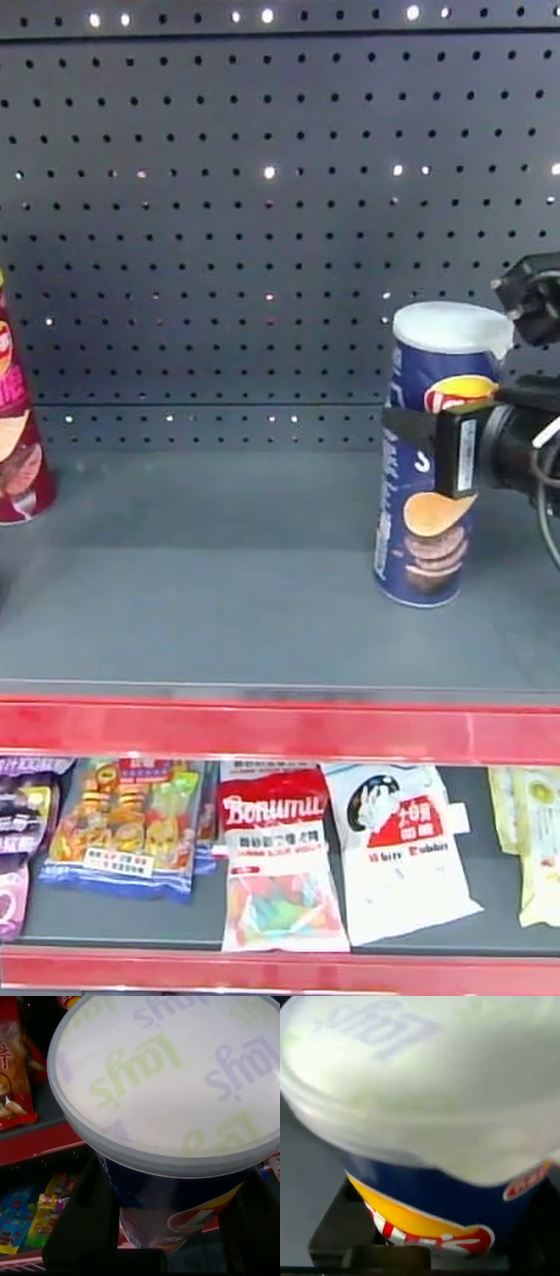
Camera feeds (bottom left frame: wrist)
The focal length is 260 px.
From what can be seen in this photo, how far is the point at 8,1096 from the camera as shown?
42.5cm

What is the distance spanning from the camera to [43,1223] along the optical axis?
2.458 feet

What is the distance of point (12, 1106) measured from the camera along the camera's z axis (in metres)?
0.420

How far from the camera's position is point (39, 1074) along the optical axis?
1.743ft

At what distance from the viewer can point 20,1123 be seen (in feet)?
1.392

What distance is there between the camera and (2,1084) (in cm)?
42.9

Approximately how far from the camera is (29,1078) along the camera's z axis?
0.529 meters

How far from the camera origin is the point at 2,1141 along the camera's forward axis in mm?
421
